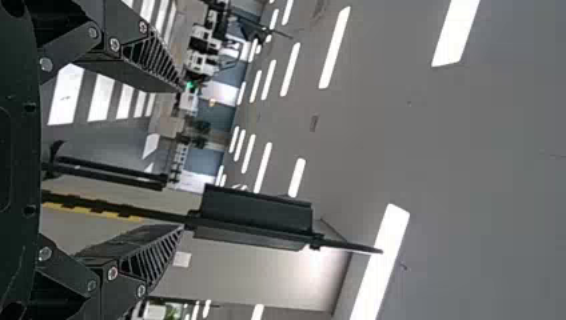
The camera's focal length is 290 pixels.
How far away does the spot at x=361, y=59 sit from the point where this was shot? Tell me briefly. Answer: About 348 cm from the camera.
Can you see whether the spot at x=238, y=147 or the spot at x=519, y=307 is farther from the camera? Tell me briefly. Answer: I'd go with the spot at x=238, y=147.
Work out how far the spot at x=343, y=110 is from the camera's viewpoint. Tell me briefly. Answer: I'd estimate 359 cm.
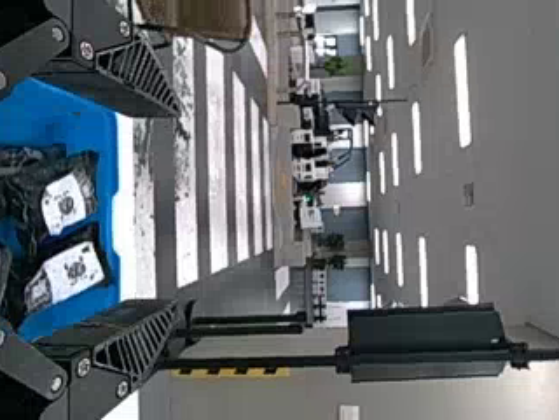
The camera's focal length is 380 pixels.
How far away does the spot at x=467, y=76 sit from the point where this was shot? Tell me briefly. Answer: About 402 cm from the camera.
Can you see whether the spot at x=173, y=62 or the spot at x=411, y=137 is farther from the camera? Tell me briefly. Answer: I'd go with the spot at x=411, y=137.
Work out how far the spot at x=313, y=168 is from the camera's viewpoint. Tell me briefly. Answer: I'd estimate 962 cm.
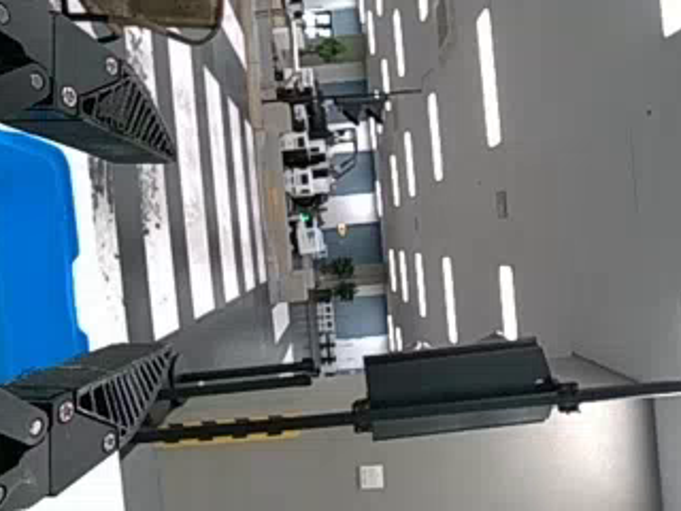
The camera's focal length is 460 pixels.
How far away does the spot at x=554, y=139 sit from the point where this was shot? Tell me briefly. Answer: About 325 cm from the camera.
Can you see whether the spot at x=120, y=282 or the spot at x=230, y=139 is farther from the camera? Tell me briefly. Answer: I'd go with the spot at x=230, y=139.
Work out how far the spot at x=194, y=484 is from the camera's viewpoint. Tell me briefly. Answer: I'd estimate 241 cm.
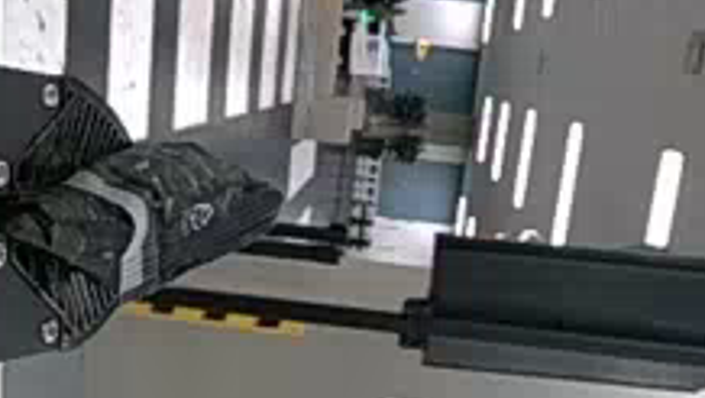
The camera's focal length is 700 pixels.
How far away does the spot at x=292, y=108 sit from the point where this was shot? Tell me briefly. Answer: About 641 cm from the camera.
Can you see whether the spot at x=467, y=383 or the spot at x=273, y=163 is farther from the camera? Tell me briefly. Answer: I'd go with the spot at x=273, y=163.
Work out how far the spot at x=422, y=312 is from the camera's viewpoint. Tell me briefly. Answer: I'd estimate 163 cm.
